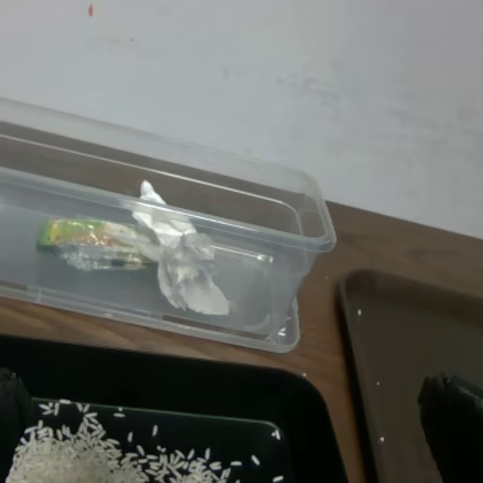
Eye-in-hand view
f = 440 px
Question: Up or down, in the image from the gripper's camera, to point the fingers at the black tray seen at (218, 404)? Return JSON.
Answer: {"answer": "down"}

Question: How far does the TCP still need to travel forward to reach the level of the black tray seen at (218, 404)? Give it in cm. Round it. Return JSON.
Answer: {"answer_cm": 13}

Question: How far is the brown tray seen at (424, 330) from where the picture was taken? Give it in cm. Round it. Return JSON.
Answer: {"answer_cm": 41}

Question: Which side would I find the brown tray seen at (424, 330) on relative to my fingers, left or right? Return JSON.
Answer: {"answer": "right"}

